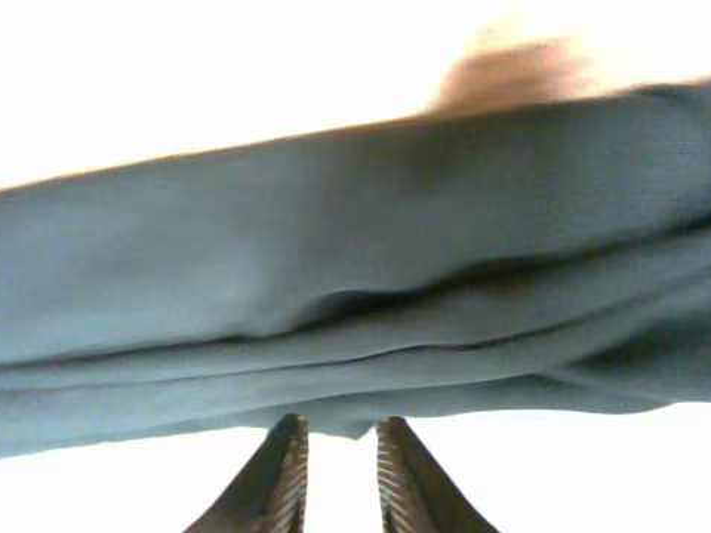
Can you tell if point (227, 467) is more than 400 millimetres away from the camera?
No

Can you tell if point (538, 179) is more than 200 millimetres away from the camera?
No

Can you tell if point (428, 484) is more than 85 millimetres away from the camera?
No

Can you tell if point (5, 285) is more than 400 millimetres away from the camera?
No

Can you tell if point (699, 401) is more than 410 millimetres away from the camera?
No

Can you tell if point (225, 258) is more than 70 millimetres away from the camera?
Yes

